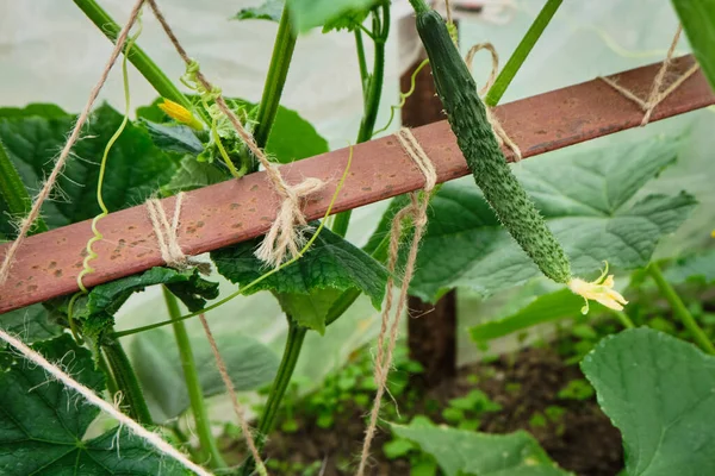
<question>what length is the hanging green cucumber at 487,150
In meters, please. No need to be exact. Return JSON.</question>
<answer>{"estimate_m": 0.18}</answer>
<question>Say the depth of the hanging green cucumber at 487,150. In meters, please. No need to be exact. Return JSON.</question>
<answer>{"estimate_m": 0.56}</answer>
